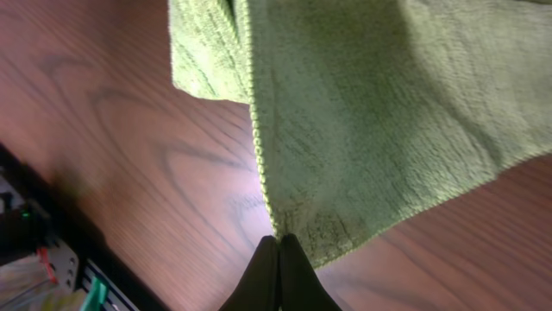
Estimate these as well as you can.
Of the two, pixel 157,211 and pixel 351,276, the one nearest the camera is pixel 351,276.
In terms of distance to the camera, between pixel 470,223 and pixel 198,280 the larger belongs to pixel 198,280.
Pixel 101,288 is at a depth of 317 mm.
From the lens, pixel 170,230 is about 283 mm away.
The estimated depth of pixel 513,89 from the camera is 140 mm.
